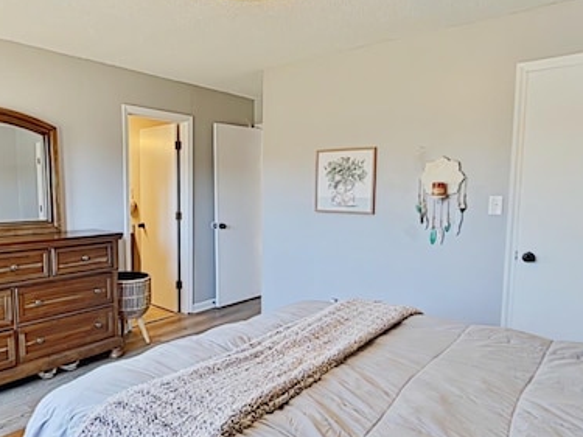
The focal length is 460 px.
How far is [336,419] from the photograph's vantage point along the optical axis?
1.17 meters

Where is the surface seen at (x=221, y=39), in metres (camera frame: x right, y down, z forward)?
(-0.50, -1.24, 3.16)

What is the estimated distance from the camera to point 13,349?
2702 mm

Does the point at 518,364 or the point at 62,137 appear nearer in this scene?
the point at 518,364

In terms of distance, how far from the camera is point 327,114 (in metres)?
3.64

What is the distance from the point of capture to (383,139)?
339 centimetres

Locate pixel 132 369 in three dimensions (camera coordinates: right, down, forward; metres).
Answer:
(-0.50, 0.47, 1.37)

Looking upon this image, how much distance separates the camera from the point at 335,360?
151 centimetres

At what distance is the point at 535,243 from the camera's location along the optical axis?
289 centimetres

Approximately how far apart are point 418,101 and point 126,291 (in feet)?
8.51

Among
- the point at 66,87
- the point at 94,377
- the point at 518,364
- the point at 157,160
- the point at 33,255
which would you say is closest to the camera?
the point at 94,377

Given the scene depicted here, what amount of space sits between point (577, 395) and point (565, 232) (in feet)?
5.48

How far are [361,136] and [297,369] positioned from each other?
7.88ft

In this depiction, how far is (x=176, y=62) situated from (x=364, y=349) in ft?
9.69

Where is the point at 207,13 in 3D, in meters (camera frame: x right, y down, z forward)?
(-0.51, -1.21, 2.68)

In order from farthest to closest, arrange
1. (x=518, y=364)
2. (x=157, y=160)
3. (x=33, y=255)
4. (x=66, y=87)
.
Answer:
1. (x=157, y=160)
2. (x=66, y=87)
3. (x=33, y=255)
4. (x=518, y=364)

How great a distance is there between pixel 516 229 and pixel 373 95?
132 centimetres

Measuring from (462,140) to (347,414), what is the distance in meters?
2.34

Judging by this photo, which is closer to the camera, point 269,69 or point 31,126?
point 31,126

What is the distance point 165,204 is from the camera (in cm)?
480

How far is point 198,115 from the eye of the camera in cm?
463

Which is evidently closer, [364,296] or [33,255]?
[33,255]

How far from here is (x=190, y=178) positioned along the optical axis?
15.1 ft
